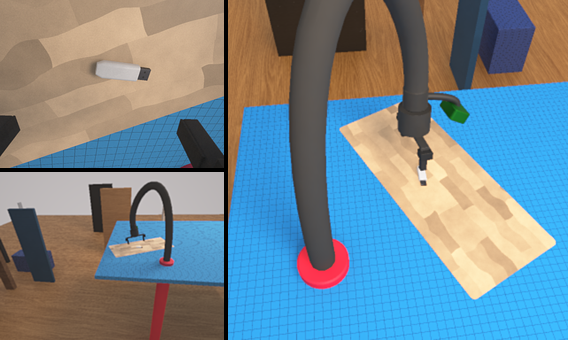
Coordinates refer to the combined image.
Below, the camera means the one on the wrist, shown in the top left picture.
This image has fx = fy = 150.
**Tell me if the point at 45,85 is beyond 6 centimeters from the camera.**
yes

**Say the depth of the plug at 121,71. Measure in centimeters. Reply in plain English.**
The camera is separated from the plug at 121,71 by 13.6 centimeters.

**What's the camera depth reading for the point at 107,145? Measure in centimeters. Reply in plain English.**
The z-distance from the camera to the point at 107,145 is 20.0 centimeters.

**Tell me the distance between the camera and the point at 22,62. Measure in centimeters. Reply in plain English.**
The picture puts the point at 22,62 at a depth of 12.6 centimeters.

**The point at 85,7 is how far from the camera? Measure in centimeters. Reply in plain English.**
The point at 85,7 lies at roughly 11.3 centimeters from the camera.

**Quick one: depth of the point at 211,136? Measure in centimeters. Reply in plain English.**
Relative to the camera, the point at 211,136 sits at a depth of 23.2 centimeters.

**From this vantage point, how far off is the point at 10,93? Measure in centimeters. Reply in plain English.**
Relative to the camera, the point at 10,93 sits at a depth of 13.8 centimeters.

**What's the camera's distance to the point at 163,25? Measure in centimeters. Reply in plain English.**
The scene depth at the point at 163,25 is 13.1 centimeters.

